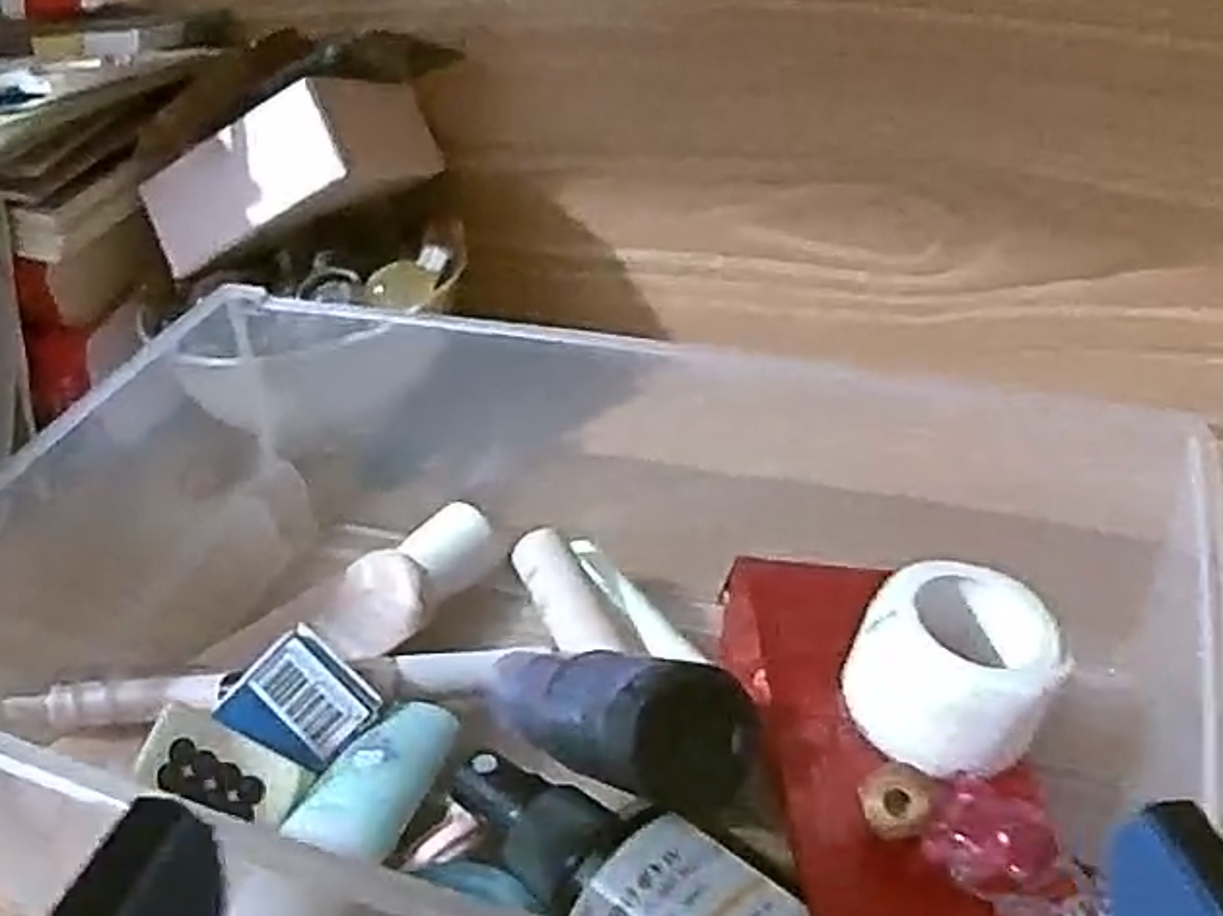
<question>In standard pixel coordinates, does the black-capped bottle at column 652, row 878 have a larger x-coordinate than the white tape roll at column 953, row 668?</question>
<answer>no</answer>
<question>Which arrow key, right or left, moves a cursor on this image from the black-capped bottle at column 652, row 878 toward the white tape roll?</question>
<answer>right</answer>
